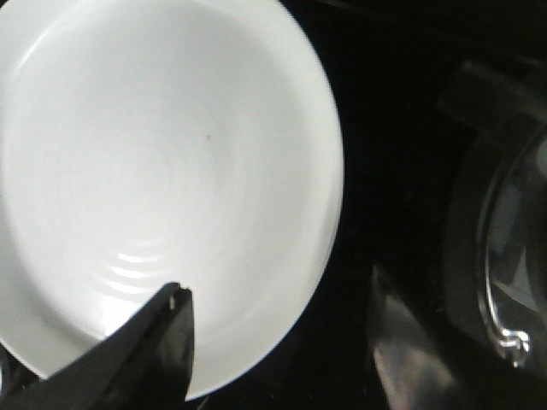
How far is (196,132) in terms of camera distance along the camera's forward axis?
0.614ft

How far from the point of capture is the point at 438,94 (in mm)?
169

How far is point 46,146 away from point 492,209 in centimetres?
19.9

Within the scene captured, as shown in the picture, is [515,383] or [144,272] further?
[144,272]

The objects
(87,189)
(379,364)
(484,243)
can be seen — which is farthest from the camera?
(87,189)

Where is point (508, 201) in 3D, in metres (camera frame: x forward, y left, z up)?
(0.157, -0.088, -0.002)

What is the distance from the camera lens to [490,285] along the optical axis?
158 mm

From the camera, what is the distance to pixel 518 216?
0.511 feet

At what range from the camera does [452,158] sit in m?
0.168

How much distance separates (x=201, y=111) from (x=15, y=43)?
0.096 metres

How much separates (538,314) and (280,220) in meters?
0.100

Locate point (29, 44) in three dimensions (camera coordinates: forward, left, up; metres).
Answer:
(0.200, 0.114, 0.071)

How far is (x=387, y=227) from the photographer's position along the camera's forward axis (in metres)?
0.173

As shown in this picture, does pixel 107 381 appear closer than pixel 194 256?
Yes

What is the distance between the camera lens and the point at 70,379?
0.223 ft

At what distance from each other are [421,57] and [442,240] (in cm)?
7.4

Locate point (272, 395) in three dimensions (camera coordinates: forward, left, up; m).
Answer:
(0.183, -0.001, -0.087)

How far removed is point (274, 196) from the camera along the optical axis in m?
0.171

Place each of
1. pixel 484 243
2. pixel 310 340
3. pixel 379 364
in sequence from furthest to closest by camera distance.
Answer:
pixel 310 340 > pixel 484 243 > pixel 379 364

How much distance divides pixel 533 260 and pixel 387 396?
91 millimetres

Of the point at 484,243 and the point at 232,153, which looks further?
the point at 232,153

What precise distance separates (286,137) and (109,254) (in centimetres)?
10.0

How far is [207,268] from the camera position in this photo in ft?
0.604
